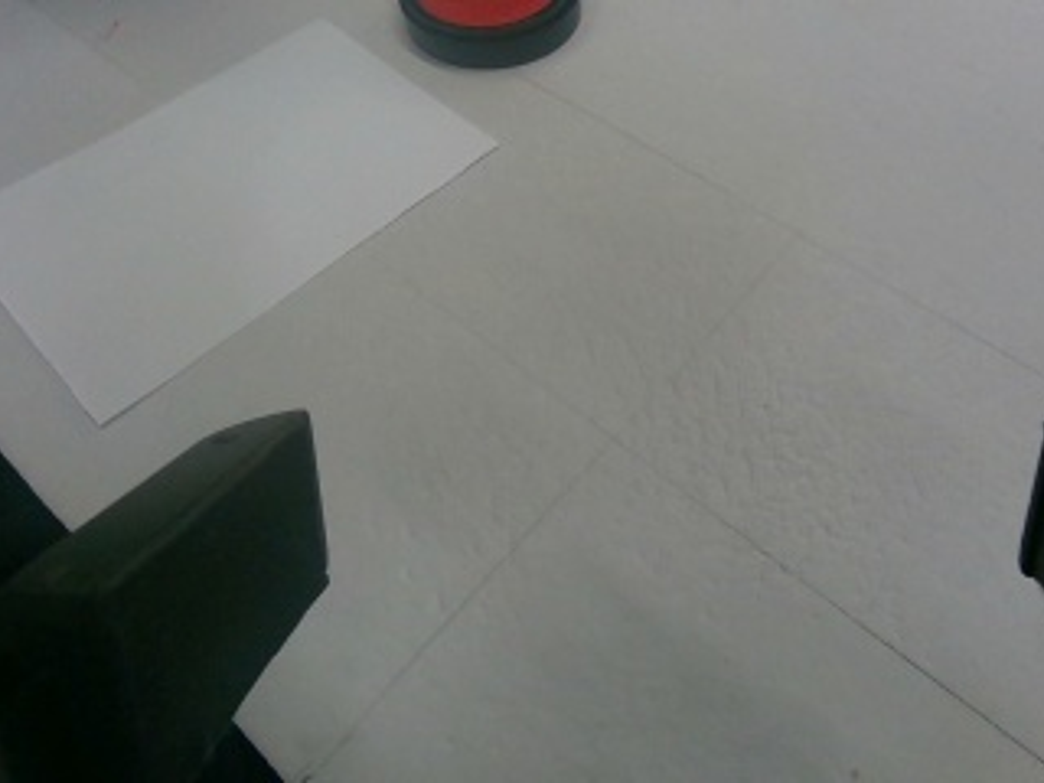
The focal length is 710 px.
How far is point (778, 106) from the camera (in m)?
0.252
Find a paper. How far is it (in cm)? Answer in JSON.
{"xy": [210, 197], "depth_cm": 23.2}
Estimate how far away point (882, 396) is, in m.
0.197
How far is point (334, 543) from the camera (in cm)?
17.6
